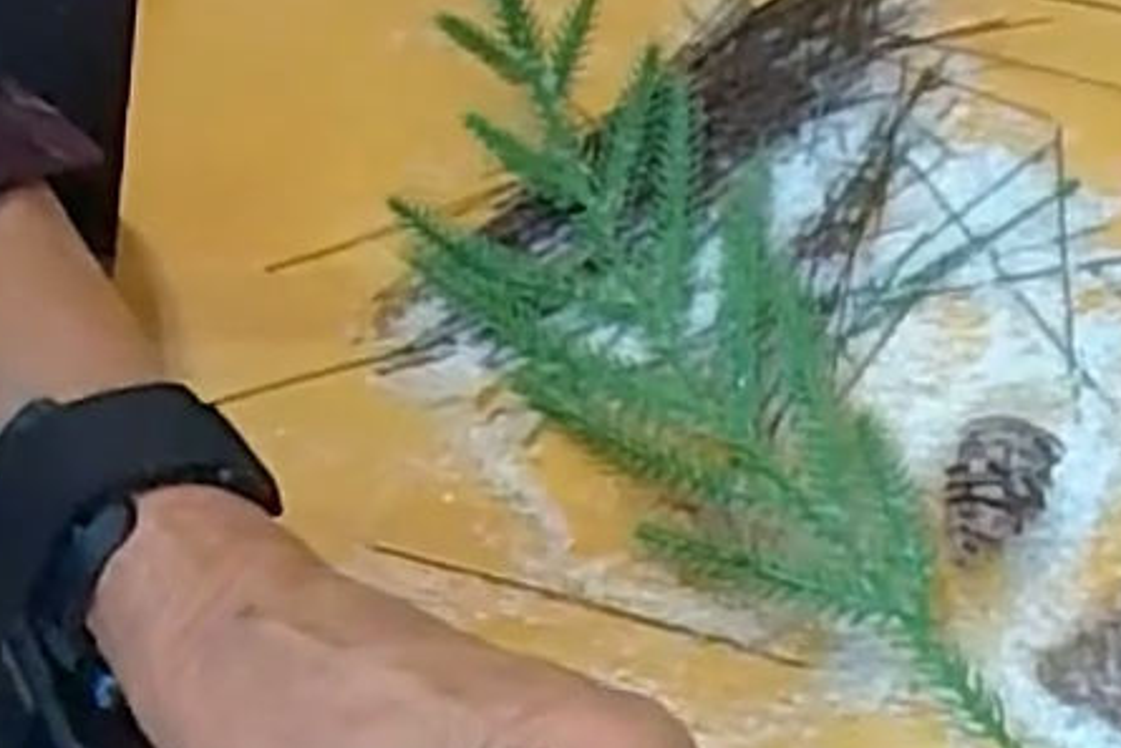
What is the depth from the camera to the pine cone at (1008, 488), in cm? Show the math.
Edge pixels: (992, 413), (992, 559)
Actual size across the line of sight ≈ 3.3 cm
Size in the image = 559 - 413 = 146 px
Focal length ≈ 1590 px
Depth = focal length * actual size / size in the image = 1590 * 3.3 / 146 = 35.9 cm
